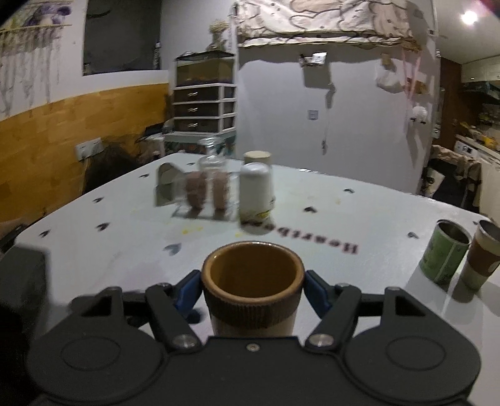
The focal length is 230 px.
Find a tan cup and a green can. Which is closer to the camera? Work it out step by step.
Tan cup: pixel (252, 281), depth ~ 14.5 cm
Green can: pixel (450, 241), depth ~ 25.2 cm
Compare the depths: 14.5 < 25.2
Answer: tan cup
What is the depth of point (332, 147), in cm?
119.5
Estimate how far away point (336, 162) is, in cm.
122.1
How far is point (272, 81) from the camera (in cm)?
115.3
